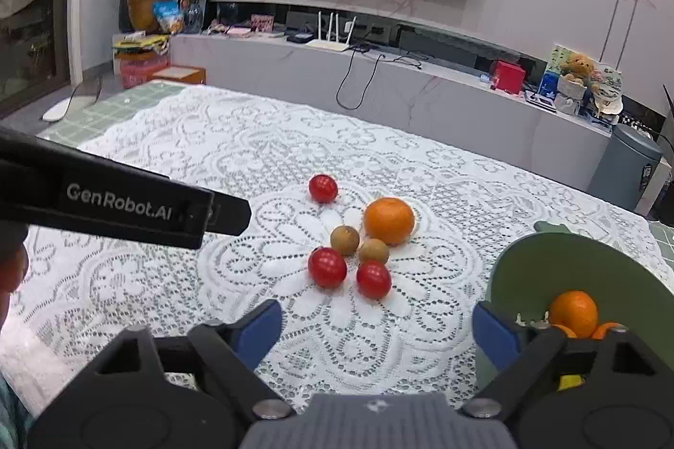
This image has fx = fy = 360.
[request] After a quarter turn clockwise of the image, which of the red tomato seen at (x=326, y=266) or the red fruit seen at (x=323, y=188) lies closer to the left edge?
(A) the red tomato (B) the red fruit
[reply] (A)
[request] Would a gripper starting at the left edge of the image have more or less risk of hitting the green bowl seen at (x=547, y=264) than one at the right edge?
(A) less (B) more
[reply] (A)
